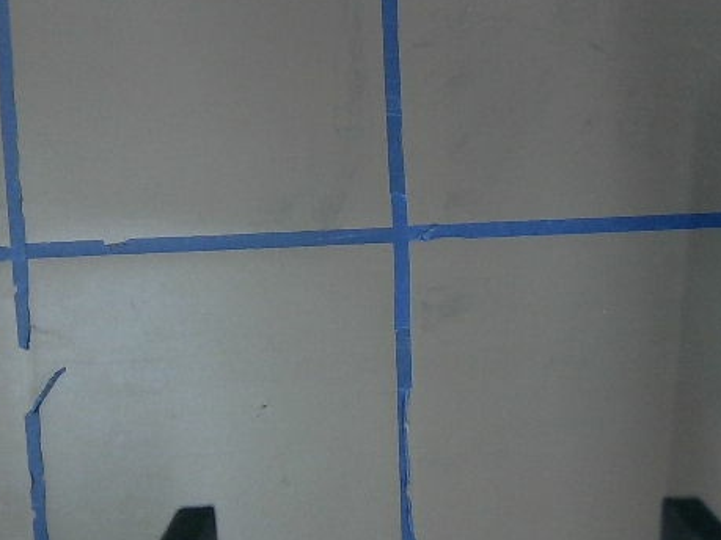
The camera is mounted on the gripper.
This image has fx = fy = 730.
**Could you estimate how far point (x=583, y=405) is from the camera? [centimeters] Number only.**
48.3

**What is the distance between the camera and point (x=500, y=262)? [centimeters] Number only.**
47.2

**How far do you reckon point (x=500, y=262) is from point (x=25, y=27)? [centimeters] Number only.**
33.6

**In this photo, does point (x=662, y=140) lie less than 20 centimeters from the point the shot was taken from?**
No.

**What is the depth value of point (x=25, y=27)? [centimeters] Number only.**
45.8

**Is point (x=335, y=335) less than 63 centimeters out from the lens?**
Yes.

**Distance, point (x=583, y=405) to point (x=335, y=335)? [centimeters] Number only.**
17.2

